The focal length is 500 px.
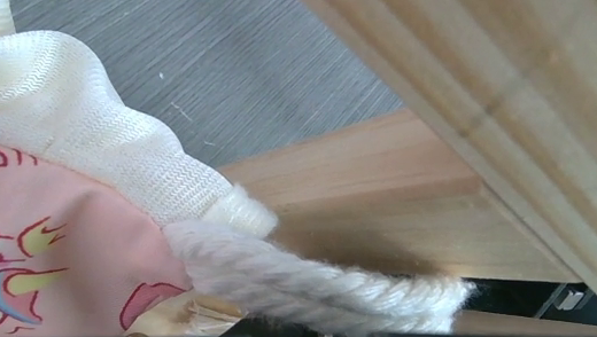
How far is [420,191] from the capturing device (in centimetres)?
8.0

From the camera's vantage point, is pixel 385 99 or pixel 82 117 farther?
pixel 385 99

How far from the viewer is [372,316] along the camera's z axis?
85 mm

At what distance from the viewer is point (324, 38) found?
0.398m

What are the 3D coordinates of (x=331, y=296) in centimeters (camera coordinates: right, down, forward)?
(0.6, 2.3, 8.7)

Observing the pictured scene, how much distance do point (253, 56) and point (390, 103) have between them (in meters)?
0.136

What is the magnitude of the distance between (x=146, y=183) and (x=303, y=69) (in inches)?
11.45

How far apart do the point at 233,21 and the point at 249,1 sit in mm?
22

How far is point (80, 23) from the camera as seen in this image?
0.980 ft

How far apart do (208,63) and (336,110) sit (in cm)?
10.9

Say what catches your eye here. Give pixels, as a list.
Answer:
- twisted cream cord [318, 288]

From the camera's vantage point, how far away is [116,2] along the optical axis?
12.28 inches

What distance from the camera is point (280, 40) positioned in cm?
37.5

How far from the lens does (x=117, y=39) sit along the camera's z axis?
30.9cm

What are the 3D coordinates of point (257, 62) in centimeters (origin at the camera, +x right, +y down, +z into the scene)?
(-2.8, -7.5, 36.1)

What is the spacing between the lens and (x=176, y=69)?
0.327 m
